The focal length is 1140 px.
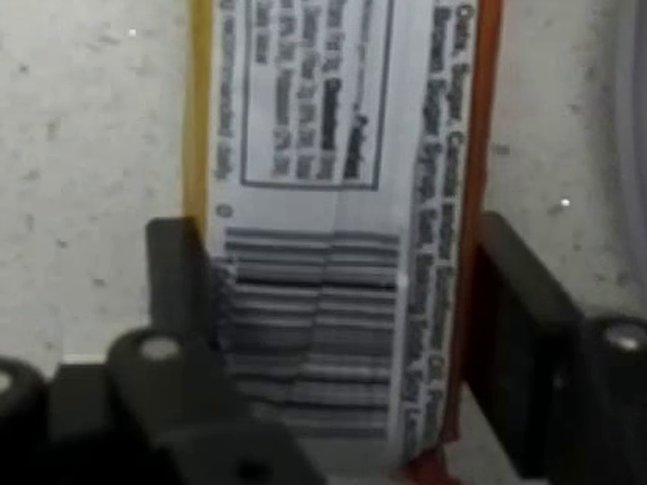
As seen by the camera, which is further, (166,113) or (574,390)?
(166,113)

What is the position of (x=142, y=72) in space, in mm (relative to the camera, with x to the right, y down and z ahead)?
(-33, -31, 207)

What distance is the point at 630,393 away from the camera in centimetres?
12.3

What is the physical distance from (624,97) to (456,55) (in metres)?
0.052

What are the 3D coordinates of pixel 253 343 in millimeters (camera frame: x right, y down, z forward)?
(-10, 14, 166)

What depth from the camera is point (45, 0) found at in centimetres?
20.3

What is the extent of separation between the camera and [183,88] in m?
0.208

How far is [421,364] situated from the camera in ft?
0.554

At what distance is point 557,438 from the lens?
14.0cm

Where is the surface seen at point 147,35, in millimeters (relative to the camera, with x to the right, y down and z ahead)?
(-32, -38, 205)

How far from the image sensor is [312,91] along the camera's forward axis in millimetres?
155

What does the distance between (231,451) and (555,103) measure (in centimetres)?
12.3

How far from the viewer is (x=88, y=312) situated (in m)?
0.224

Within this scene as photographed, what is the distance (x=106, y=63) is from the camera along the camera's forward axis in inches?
8.12

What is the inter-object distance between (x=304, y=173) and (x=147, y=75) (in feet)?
0.200

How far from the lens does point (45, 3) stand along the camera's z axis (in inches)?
7.99

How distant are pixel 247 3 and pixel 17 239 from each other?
0.293ft

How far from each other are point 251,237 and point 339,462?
0.037 meters

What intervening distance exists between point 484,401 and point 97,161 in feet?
0.291
